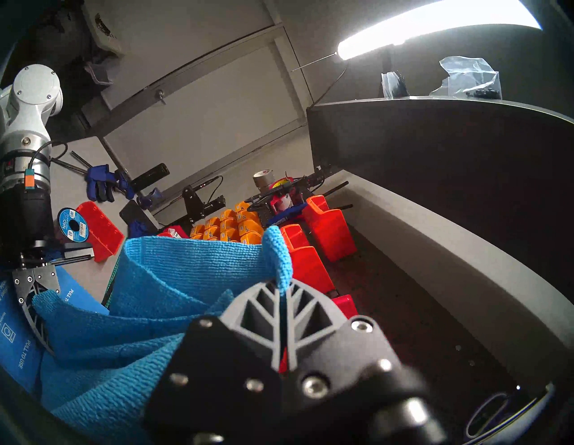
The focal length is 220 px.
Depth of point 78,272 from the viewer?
Its depth is about 19.1 inches.
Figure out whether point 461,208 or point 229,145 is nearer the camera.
The closer one is point 461,208.
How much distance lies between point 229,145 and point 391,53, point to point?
It comes to 73.2 inches.
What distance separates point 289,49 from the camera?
It's about 82.7 inches away.
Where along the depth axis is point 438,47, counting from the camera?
It's 46.2 inches away.
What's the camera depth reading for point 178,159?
I'd say 91.2 inches.
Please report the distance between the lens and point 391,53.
36.3 inches from the camera.
